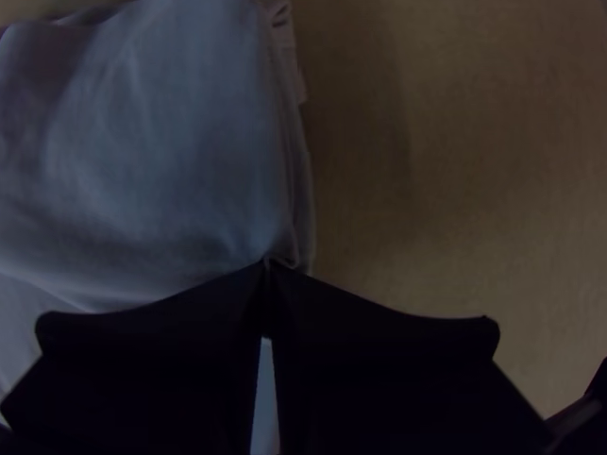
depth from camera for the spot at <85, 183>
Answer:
about 9.7 centimeters
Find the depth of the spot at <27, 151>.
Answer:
about 8.9 centimeters
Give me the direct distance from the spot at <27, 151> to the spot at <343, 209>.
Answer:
about 12.6 centimeters
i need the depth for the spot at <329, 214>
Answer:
about 12.0 centimeters
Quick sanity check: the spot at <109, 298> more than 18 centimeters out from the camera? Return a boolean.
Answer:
false
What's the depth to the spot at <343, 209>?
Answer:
about 12.1 centimeters
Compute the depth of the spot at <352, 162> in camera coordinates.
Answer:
about 12.0 centimeters
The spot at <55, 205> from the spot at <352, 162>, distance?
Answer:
about 11.6 centimeters
